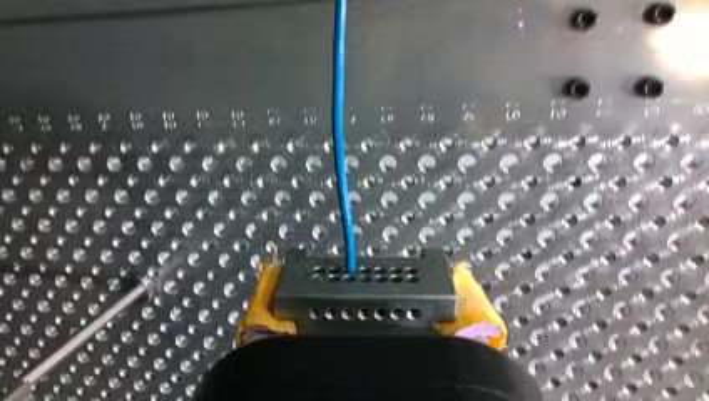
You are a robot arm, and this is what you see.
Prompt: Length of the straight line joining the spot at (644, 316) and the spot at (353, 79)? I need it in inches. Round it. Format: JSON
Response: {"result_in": 8}

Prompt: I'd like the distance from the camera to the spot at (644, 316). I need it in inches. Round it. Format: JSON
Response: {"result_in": 10}

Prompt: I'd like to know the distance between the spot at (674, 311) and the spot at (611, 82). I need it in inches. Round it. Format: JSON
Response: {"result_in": 5}

